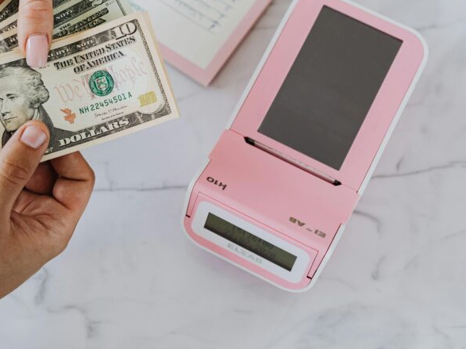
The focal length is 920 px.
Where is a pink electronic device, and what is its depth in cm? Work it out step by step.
Pixel: (302, 140)
Edge pixels: (236, 265), (371, 11)
Apparent size = sqrt((371 - 236)^2 + (265 - 11)^2) = 288 px
True size ≈ 18.0 cm
Distance = focal length * true size / apparent size = 920 * 18.0 / 288 = 57.5 cm
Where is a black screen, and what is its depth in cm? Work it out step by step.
Pixel: (329, 87)
Edge pixels: (297, 150), (363, 24)
Apparent size = sqrt((363 - 297)^2 + (150 - 24)^2) = 142 px
True size ≈ 9.1 cm
Distance = focal length * true size / apparent size = 920 * 9.1 / 142 = 59.0 cm
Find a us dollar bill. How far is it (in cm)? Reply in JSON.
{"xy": [50, 94], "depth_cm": 56.4}
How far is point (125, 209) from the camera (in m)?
0.638
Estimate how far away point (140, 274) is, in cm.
62.7
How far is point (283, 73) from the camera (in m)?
0.587
